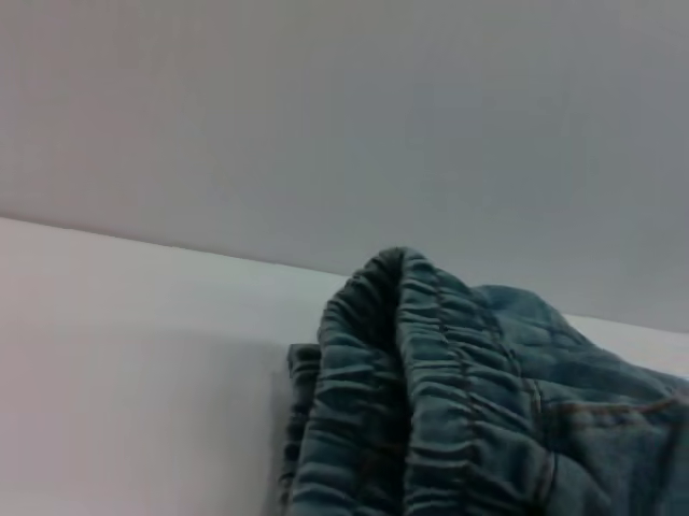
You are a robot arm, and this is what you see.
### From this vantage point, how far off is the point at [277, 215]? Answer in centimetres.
34.8 cm

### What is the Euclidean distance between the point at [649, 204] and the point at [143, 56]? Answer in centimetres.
29.6 cm

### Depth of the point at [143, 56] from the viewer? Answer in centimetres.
28.4 cm

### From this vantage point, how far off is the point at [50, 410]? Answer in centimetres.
23.6 cm

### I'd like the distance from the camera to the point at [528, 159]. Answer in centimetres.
35.6 cm

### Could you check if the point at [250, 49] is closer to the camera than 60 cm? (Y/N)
Y

